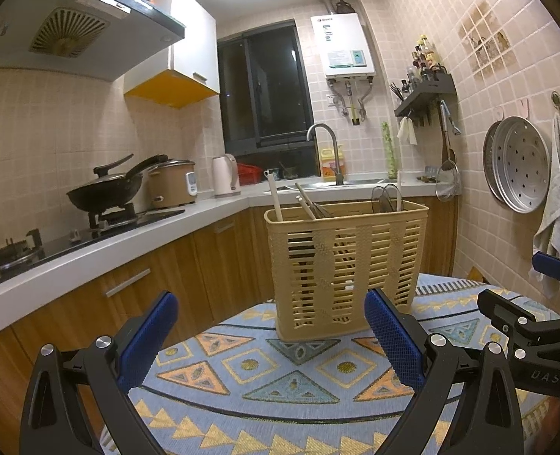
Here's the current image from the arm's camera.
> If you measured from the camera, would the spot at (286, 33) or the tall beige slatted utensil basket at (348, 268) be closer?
the tall beige slatted utensil basket at (348, 268)
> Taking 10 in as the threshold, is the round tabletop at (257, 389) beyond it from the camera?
no
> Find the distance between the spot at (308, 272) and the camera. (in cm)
around 23.0 cm
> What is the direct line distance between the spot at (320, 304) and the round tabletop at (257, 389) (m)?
around 0.113 m
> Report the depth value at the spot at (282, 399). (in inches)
around 6.7 in
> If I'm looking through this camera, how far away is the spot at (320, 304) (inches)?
around 9.5 in
